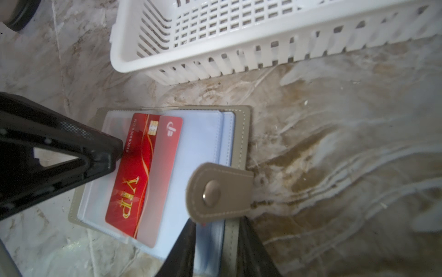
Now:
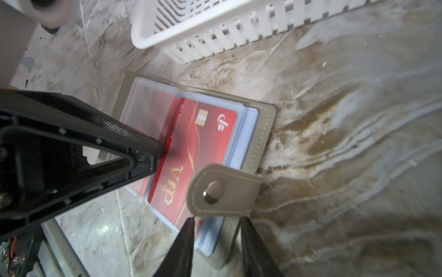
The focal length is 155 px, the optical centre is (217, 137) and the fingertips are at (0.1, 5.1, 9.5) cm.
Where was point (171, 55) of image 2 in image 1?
[154, 77]
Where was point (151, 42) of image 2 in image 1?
[132, 68]
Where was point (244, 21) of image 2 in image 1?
[231, 54]
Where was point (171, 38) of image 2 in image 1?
[155, 66]
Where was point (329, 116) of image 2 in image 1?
[311, 154]
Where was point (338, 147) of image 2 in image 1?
[319, 185]
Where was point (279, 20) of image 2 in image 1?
[264, 55]
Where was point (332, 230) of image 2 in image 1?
[314, 270]
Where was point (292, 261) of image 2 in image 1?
out of view
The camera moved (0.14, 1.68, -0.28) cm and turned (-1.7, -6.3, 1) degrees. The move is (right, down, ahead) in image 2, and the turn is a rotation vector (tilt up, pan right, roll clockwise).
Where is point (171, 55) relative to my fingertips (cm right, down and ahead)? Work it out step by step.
In image 1: (154, 77)
Lens distortion: small, but non-square pixels can throw off triangulation
Depth: about 13.2 cm
Right of the camera: about -4.0 cm
Down from the camera: about -6.5 cm
Offset = (right, down, depth) - fingertips = (-4.0, -6.5, 13.2) - (0.1, 5.1, 9.5) = (-4.1, -11.6, 3.7) cm
Between the fingers? no
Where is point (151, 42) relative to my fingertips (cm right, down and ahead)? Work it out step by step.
In image 1: (132, 68)
Lens distortion: small, but non-square pixels can throw off triangulation
Depth: about 10.7 cm
Right of the camera: about -4.6 cm
Down from the camera: about -6.1 cm
Offset = (right, down, depth) - fingertips = (-4.6, -6.1, 10.7) - (0.1, 5.1, 9.5) = (-4.7, -11.2, 1.2) cm
Between the fingers? no
